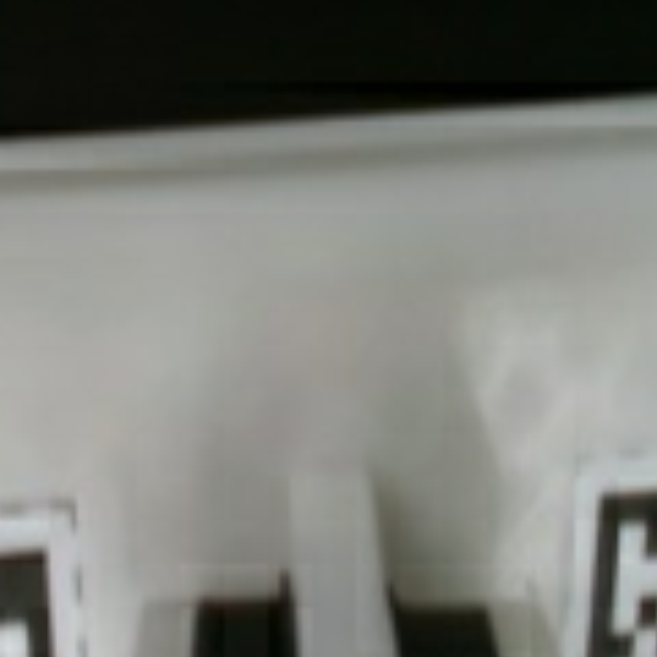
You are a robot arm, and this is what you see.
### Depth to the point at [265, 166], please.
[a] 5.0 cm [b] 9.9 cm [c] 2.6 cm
[b]

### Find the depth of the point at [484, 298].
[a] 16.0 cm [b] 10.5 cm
[b]

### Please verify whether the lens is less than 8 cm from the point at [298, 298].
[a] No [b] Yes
[a]

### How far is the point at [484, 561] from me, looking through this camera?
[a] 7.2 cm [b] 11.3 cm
[b]

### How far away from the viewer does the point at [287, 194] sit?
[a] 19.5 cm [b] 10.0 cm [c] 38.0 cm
[b]

